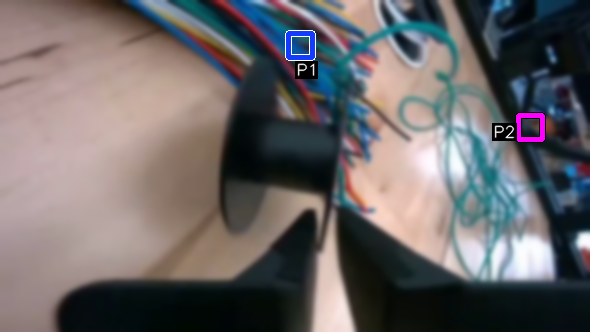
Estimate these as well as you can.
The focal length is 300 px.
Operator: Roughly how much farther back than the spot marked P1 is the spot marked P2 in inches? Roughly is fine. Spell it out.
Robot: sixteen inches
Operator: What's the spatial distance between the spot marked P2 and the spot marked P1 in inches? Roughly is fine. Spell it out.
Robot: twenty-three inches
